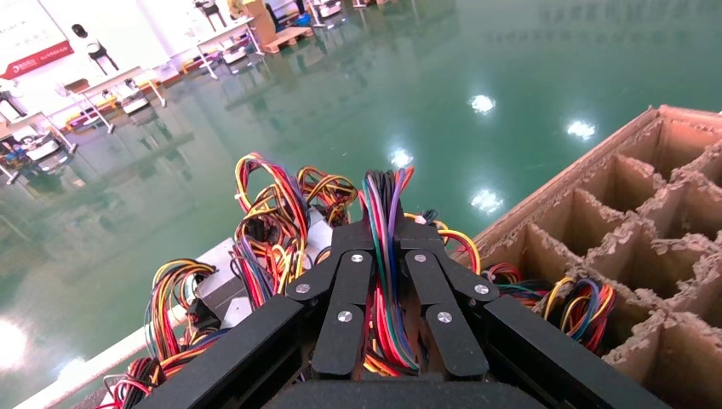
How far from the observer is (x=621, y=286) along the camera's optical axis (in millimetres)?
346

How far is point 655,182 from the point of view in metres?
0.434

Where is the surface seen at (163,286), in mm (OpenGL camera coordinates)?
(-232, -92, -434)

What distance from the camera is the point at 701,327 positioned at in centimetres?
29.3

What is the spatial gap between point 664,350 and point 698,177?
8.02 inches

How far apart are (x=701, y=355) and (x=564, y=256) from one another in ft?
0.421

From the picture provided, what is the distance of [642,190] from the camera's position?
0.456 m

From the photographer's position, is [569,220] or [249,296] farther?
[569,220]

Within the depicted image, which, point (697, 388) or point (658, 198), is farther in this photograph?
point (658, 198)

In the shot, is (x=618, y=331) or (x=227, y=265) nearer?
(x=618, y=331)

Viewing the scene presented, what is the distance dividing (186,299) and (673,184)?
0.579 m

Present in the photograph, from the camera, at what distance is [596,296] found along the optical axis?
31.0 centimetres

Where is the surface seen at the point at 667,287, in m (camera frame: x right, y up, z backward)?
(0.340, -0.087, -0.407)

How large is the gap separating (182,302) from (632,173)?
1.877ft

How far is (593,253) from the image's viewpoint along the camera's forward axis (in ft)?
1.242

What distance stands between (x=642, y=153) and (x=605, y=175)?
0.072 meters

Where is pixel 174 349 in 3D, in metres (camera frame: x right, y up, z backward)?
(-0.202, -0.153, -0.400)

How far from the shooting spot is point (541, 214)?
0.449 meters

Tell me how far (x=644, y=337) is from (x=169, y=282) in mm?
482

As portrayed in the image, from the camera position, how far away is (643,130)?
0.488 m

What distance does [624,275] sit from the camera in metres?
0.431
